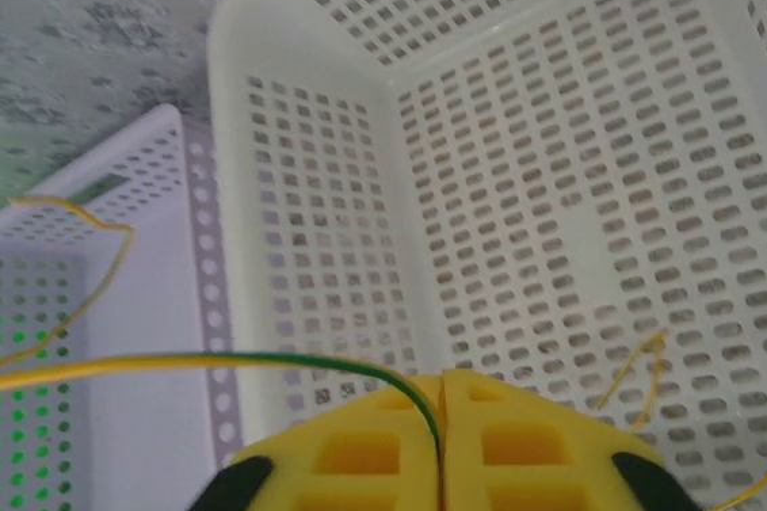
Find: distance between gripper tips and the white basket at (540, 118). Measure in mm.
about 210 millimetres
